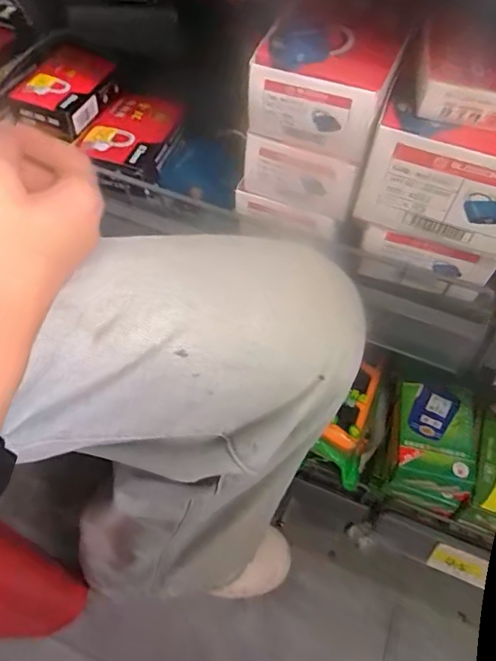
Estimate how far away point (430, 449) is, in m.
0.47
